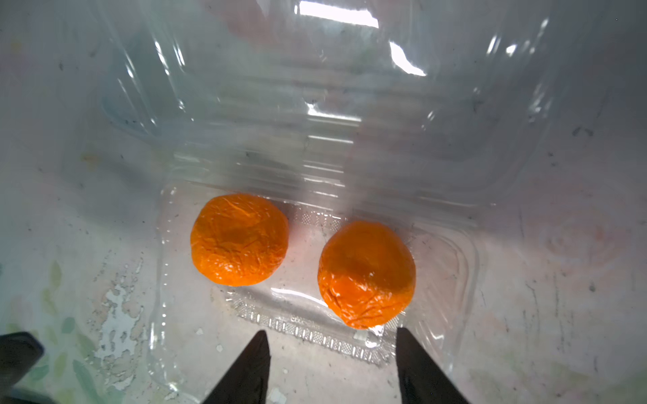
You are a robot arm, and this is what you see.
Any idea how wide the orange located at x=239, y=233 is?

60 mm

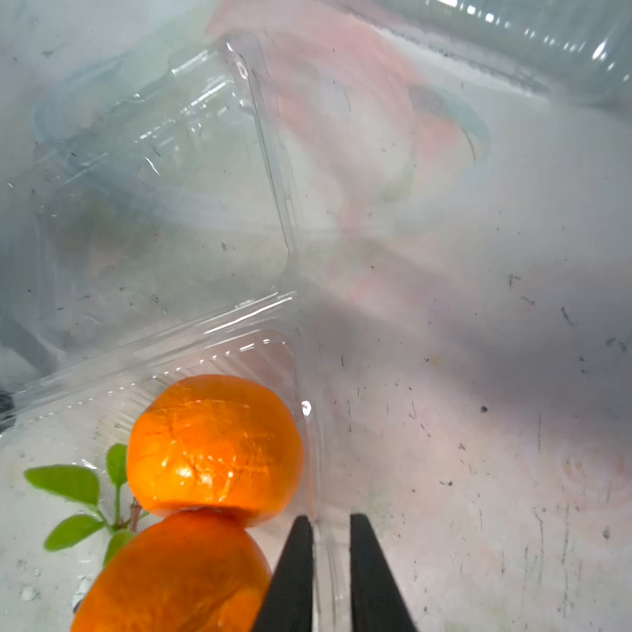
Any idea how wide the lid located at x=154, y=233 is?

172 mm

